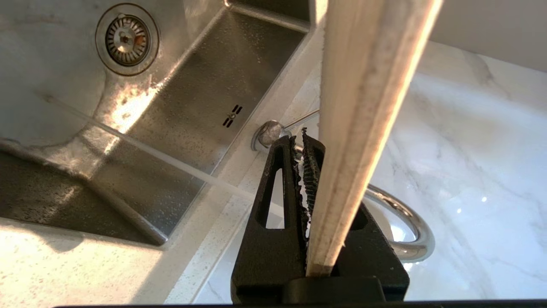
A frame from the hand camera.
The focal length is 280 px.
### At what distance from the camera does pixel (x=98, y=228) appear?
~429 millimetres

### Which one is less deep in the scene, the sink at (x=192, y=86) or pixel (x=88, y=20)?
pixel (x=88, y=20)

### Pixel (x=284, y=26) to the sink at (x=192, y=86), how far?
~228 millimetres

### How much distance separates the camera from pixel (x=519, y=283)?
~426 millimetres

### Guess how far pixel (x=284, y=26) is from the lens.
~576 millimetres

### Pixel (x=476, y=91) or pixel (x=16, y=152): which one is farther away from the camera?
pixel (x=476, y=91)

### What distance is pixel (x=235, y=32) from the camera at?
~584 millimetres

